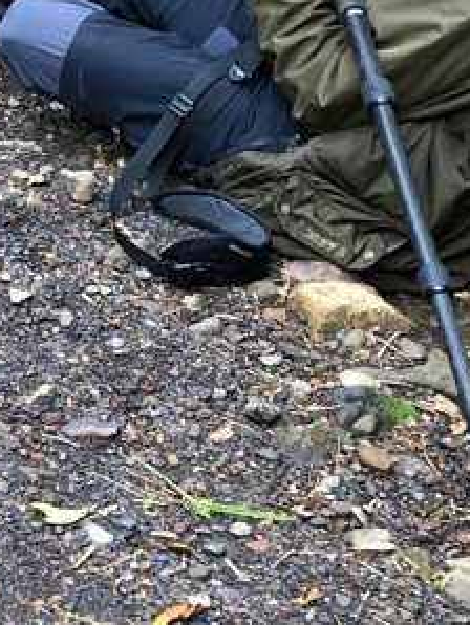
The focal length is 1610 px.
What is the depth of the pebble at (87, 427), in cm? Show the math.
Endpoints: (62, 427), (120, 431)
Real size ≈ 12.0 cm
Size in the image = sqrt((120 - 62)^2 + (431 - 427)^2) = 58 px
Distance from the camera = focal length * real size / size in the image = 1610 * 12.0 / 58 = 333.1 cm
